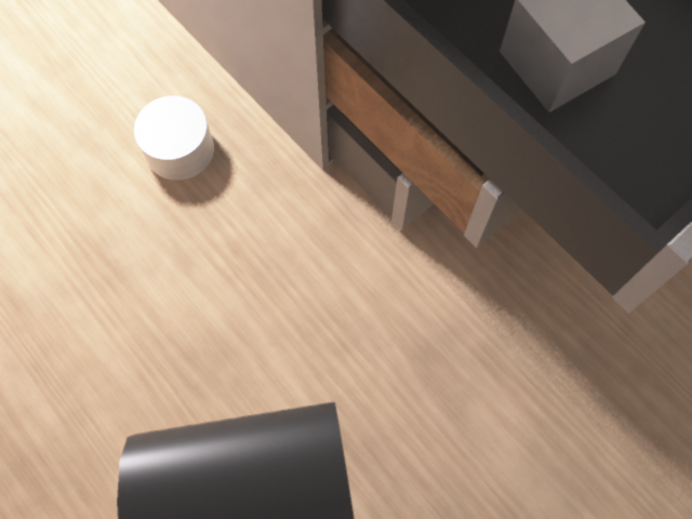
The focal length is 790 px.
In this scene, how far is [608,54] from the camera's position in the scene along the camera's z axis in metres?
0.437

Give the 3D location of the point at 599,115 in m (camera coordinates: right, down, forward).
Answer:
(0.148, -0.084, 0.464)

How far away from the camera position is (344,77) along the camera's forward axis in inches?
20.65

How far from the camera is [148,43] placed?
70.3 cm

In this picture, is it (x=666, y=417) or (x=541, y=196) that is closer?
(x=541, y=196)

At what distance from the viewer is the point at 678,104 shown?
1.530 feet

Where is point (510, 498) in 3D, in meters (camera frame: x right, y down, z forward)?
(0.118, 0.172, 0.570)

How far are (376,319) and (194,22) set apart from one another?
0.973 ft

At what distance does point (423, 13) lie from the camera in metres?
0.488

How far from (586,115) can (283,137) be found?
28.4 cm

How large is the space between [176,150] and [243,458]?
460mm

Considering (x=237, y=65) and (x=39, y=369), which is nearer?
(x=39, y=369)

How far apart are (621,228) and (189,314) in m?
0.353

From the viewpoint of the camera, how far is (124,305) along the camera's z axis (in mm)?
620

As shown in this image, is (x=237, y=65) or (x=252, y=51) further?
(x=237, y=65)

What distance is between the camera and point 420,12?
489 mm

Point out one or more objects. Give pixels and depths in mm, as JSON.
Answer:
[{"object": "cube", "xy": [568, 44], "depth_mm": 422}, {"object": "cylinder", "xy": [174, 137], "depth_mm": 629}]

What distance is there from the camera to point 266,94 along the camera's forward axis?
645mm
